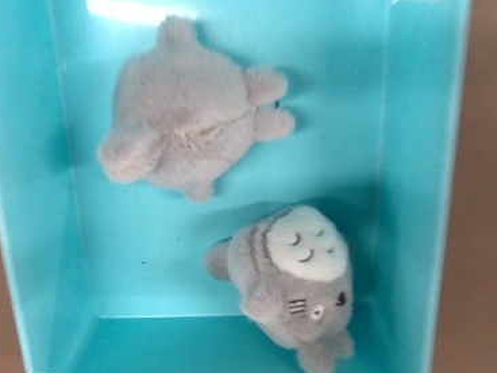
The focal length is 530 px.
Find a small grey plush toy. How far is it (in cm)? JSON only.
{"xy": [285, 261], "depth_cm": 32.6}
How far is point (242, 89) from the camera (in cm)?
30.6
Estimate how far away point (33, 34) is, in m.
0.313
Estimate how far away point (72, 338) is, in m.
0.366
